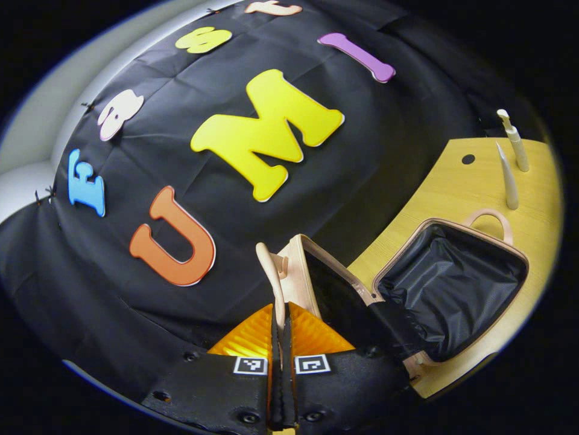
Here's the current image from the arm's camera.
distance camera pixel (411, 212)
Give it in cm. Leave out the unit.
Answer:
49.9
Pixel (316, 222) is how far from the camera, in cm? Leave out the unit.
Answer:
49.6
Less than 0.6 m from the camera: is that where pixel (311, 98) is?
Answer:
yep
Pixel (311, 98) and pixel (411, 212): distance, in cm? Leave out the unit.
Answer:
46.9
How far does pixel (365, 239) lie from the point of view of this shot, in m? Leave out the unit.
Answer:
0.525
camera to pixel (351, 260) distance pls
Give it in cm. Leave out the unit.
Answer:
53.9
